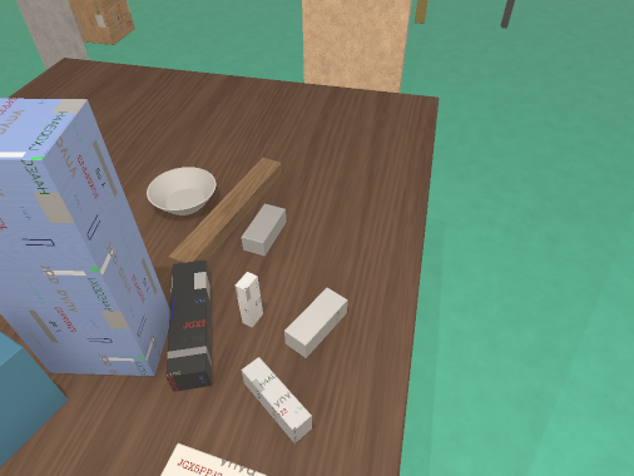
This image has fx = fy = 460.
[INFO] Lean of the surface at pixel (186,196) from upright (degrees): 89
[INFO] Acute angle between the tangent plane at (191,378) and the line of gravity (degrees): 2
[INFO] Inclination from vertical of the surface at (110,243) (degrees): 0
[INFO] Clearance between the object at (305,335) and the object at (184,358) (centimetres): 7.0
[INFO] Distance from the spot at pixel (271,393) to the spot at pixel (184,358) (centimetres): 8.4
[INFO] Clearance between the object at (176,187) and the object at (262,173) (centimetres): 1.3
